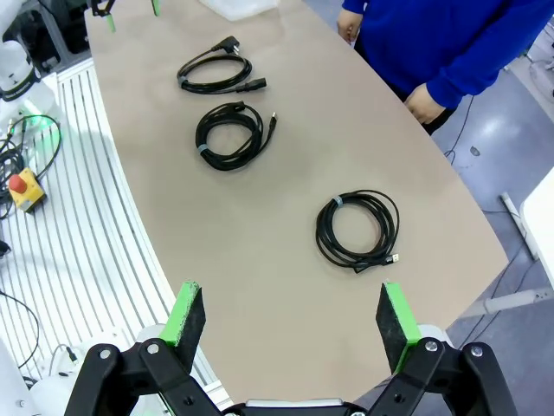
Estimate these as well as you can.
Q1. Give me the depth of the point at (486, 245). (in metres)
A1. Somewhere near 0.542 metres.

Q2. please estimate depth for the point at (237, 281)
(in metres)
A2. Maybe 0.472 metres.

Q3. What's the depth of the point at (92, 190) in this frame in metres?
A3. It's 0.649 metres away.

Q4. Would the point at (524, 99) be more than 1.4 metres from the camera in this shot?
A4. yes

